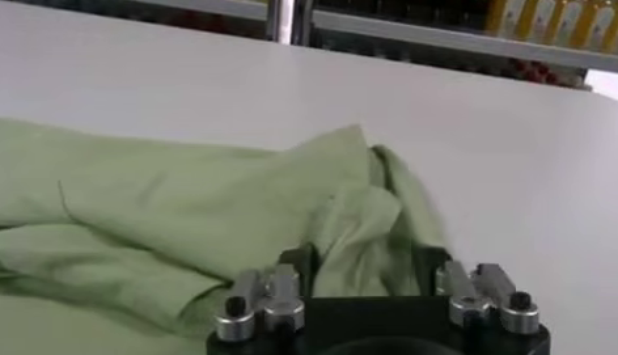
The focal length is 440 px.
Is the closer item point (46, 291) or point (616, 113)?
point (46, 291)

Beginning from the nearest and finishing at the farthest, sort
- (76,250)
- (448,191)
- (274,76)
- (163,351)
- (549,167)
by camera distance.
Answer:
(163,351) < (76,250) < (448,191) < (549,167) < (274,76)

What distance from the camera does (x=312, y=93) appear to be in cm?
43.7

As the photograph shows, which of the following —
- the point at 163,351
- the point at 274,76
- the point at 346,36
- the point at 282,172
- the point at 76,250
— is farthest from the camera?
the point at 346,36

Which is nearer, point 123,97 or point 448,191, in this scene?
point 448,191

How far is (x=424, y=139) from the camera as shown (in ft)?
1.255

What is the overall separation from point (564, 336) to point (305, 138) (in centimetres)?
23.0

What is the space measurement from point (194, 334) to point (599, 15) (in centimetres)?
115.9

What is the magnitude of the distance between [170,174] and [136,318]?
0.094 metres

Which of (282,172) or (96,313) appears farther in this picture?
(282,172)

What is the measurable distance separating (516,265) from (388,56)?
41.02 inches

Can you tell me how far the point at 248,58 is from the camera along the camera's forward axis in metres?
0.500

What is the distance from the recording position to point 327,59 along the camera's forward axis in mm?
528

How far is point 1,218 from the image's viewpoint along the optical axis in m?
0.235

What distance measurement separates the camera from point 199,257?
0.241m

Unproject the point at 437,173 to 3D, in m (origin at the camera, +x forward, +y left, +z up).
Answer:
(0.338, -0.103, 0.003)

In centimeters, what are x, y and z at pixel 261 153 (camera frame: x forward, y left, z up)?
(31.6, 3.3, 1.7)

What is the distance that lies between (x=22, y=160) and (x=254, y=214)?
0.148m

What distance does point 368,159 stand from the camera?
0.284 meters

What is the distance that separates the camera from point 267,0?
3.364 ft

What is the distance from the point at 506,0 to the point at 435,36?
0.185m

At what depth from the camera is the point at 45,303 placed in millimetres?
208

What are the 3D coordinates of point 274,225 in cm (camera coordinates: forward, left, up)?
(25.4, 1.9, -2.8)
